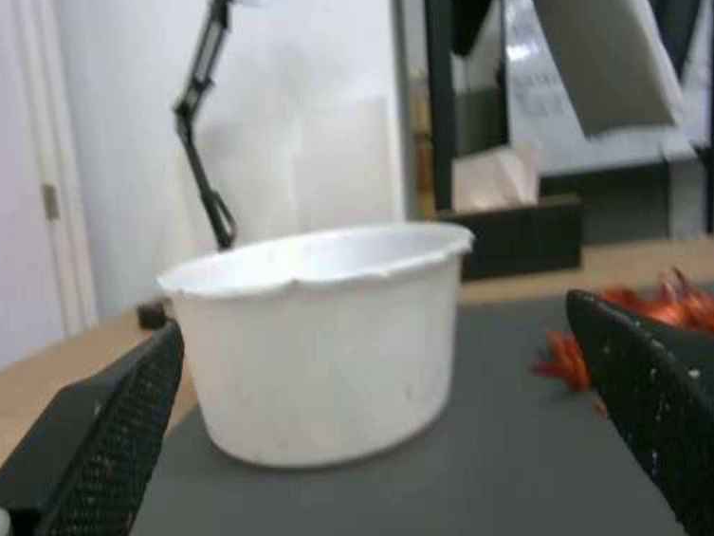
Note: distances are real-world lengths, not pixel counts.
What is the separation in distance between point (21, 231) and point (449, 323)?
27.97 inches

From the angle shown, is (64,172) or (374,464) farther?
(64,172)

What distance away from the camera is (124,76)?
2.803ft

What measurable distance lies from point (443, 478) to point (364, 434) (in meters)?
0.05

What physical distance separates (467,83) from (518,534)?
257.6 cm

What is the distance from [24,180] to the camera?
70.7cm

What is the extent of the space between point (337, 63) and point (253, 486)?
65.8 cm

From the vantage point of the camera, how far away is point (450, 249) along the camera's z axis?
0.29 m

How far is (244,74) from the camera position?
0.83 metres

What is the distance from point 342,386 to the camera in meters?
0.27

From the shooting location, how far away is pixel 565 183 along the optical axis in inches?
104.88

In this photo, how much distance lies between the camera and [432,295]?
11.24 inches

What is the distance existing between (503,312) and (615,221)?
2.61 metres

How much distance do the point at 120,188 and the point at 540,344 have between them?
0.80m

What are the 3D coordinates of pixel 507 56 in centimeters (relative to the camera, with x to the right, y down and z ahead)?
(75.5, -79.5, 236.7)

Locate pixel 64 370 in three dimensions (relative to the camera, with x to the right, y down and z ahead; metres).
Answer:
(-0.366, 0.096, 0.554)

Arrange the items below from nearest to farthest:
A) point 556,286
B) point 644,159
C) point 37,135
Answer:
point 556,286
point 37,135
point 644,159

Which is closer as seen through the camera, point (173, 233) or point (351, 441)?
point (351, 441)

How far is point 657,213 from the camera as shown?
2.71 m

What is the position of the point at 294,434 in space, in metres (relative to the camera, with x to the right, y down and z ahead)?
(-0.038, 0.075, 0.274)

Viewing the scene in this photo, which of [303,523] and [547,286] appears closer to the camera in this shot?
[303,523]

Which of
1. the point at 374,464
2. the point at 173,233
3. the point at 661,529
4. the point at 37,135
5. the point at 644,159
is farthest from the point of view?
the point at 644,159

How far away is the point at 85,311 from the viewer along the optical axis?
2.610 feet
